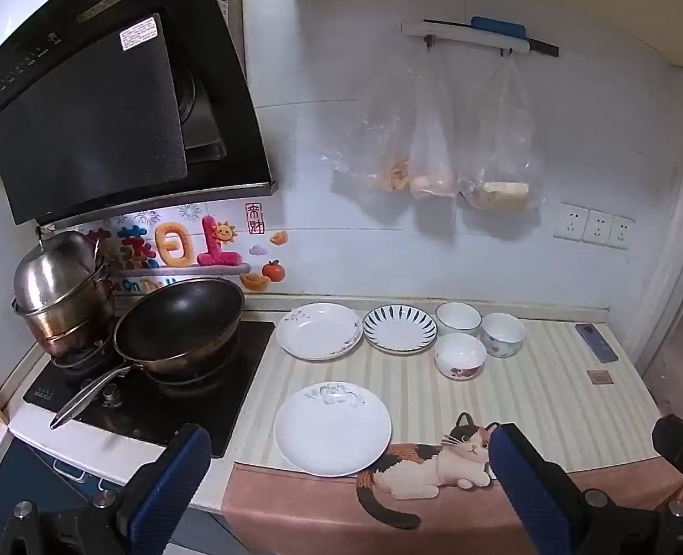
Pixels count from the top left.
Between the table near (540,393) and the spot at pixel (132,468), the object deeper in the scene is the table near (540,393).
Between the spot at pixel (537,408) and the spot at pixel (182,57), the object deeper in the scene is the spot at pixel (537,408).
Along the camera's viewing axis, the spot at pixel (210,372) is 65.4 centimetres out.
The spot at pixel (142,188) is at a depth of 70.1 centimetres.
